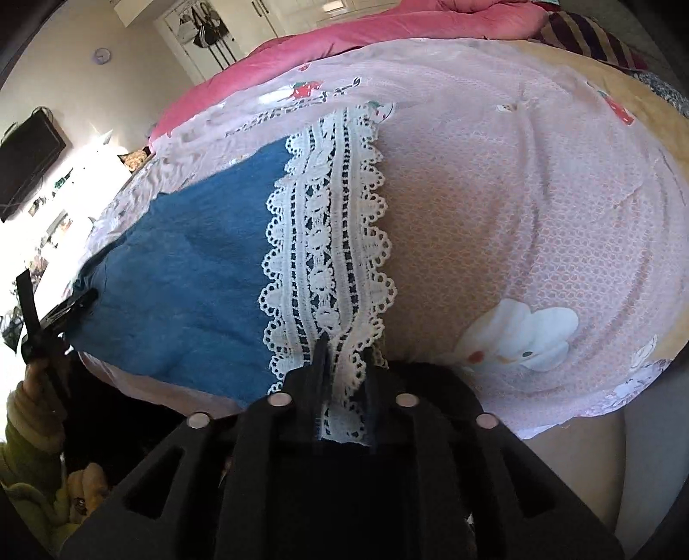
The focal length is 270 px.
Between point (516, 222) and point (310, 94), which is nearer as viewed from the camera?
point (516, 222)

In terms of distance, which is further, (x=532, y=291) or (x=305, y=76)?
(x=305, y=76)

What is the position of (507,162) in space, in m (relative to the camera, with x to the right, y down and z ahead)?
(0.097, -0.072, 0.122)

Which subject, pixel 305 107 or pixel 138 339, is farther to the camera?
pixel 305 107

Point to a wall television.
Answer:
[26, 159]

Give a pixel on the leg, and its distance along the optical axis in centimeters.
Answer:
[185, 280], 16.5 centimeters

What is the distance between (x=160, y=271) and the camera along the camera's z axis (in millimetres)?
183

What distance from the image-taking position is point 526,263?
10.3 cm

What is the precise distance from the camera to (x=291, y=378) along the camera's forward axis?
88 mm

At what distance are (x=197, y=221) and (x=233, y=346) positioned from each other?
115 millimetres

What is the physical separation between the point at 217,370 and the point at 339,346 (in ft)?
0.30

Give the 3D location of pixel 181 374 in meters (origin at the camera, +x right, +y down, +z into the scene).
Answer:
(-0.112, 0.064, 0.153)

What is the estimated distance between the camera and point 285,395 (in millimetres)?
76

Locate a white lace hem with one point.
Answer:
[327, 215]

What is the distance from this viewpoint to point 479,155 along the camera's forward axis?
132 millimetres

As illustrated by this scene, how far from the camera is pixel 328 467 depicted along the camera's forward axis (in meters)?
0.05

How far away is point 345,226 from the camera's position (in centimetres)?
12.6

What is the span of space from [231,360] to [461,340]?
128mm

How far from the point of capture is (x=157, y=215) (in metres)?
0.23

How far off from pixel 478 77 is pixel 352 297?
0.29 metres
